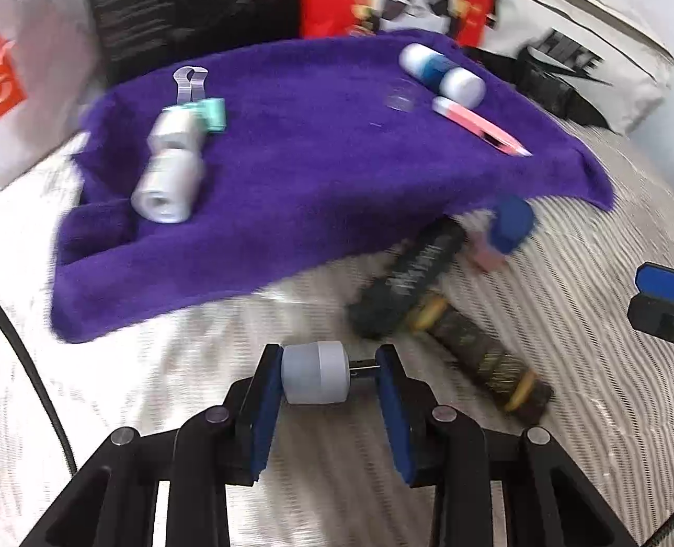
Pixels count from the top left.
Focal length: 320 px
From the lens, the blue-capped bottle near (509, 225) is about 5.2 in away.
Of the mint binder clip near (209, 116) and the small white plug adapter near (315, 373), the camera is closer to the small white plug adapter.
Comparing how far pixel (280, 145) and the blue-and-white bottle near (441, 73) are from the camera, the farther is the blue-and-white bottle near (441, 73).
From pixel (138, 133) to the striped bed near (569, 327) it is 12.6 in.
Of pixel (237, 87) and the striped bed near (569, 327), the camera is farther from pixel (237, 87).
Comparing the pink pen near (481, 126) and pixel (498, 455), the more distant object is the pink pen near (481, 126).
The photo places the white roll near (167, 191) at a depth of 5.5 in.
